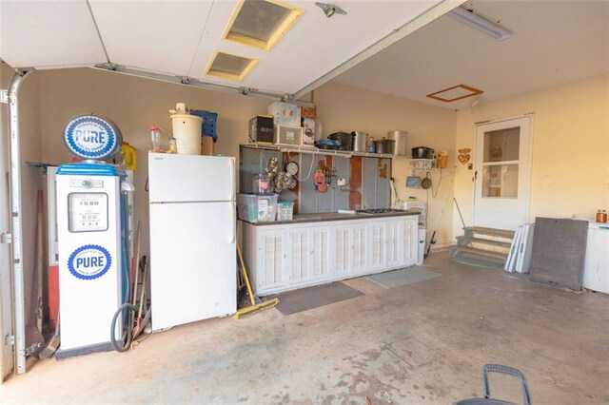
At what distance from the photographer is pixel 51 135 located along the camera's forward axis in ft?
9.31

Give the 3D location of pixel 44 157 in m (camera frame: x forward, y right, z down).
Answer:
(2.80, -2.63, -0.46)

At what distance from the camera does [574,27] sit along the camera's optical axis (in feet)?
9.67

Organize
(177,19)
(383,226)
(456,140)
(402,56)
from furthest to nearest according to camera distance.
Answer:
(456,140) → (383,226) → (402,56) → (177,19)

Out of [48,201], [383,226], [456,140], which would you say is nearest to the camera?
[48,201]

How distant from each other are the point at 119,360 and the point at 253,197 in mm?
1940

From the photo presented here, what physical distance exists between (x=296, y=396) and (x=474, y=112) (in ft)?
20.6

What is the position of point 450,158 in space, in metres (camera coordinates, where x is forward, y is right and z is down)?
(6.12, 3.23, -0.98)

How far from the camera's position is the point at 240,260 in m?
3.32

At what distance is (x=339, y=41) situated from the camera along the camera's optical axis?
229cm

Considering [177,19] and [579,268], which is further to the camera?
[579,268]

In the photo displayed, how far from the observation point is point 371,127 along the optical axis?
502cm

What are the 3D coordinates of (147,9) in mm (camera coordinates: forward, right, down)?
(1802, -1018, -1254)

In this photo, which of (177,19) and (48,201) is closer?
(177,19)

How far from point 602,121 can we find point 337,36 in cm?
465

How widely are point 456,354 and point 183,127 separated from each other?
3.16 m

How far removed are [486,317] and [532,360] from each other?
2.44 ft

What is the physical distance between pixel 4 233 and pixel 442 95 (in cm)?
605

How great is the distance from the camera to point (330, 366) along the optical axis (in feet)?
6.97

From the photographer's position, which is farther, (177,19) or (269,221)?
(269,221)

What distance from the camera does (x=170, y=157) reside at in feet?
8.23

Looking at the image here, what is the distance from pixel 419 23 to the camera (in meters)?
2.02

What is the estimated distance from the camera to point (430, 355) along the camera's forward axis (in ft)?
7.47
